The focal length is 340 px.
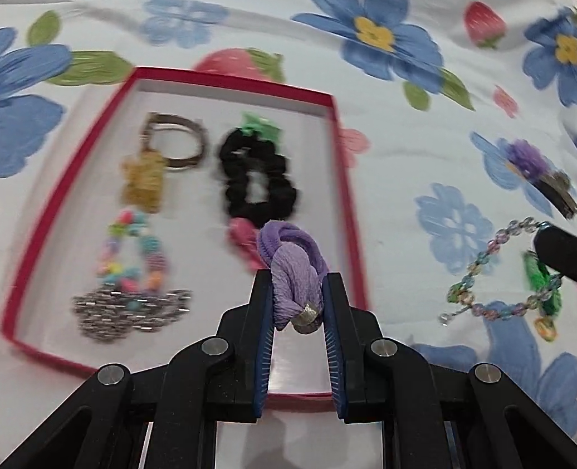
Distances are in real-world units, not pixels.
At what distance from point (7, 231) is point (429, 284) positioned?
331 millimetres

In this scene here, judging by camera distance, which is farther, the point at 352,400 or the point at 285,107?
the point at 285,107

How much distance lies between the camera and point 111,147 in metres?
0.259

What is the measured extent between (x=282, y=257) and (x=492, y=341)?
20.5cm

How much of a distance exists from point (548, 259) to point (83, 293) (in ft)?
0.848

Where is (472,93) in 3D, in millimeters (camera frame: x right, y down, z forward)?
(333, -245, 517)

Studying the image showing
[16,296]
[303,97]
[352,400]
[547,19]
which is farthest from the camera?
[547,19]

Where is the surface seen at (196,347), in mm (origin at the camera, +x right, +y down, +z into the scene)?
(-23, 29, 83)

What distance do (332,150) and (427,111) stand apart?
211mm

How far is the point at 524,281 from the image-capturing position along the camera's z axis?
30.0cm

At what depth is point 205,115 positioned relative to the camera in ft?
1.013

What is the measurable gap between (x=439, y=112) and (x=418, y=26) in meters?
0.236

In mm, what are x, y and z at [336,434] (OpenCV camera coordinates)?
(26, 114, 170)

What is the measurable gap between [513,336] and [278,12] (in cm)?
50.1

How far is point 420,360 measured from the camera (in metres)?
0.076

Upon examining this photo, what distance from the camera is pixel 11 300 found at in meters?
0.149

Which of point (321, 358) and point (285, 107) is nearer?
point (321, 358)

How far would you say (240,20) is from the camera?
388 mm

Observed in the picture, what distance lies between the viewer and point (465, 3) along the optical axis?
1.656ft

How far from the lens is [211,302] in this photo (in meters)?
0.211

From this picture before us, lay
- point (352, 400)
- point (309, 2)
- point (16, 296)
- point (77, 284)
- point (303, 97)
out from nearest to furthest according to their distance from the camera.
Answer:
1. point (352, 400)
2. point (16, 296)
3. point (77, 284)
4. point (303, 97)
5. point (309, 2)

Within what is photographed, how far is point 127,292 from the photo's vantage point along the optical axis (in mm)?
195
